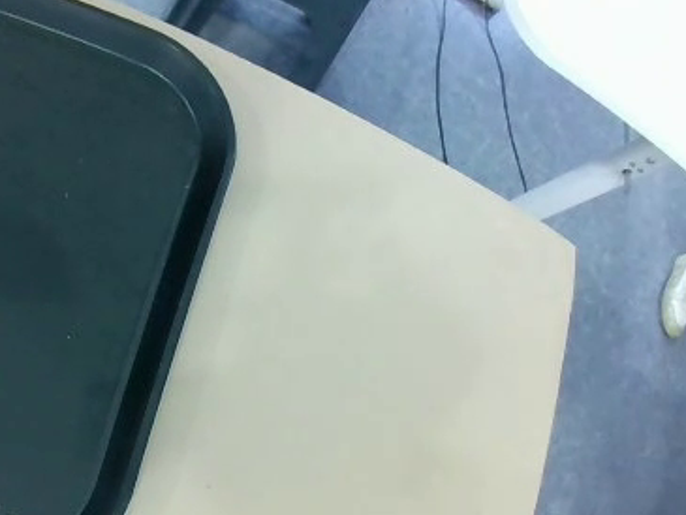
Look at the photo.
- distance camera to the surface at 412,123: 58.5 in
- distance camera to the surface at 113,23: 12.3 in
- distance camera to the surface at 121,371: 10.9 in
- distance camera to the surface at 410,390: 13.6 in
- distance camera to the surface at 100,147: 11.8 in
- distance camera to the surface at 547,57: 19.0 in
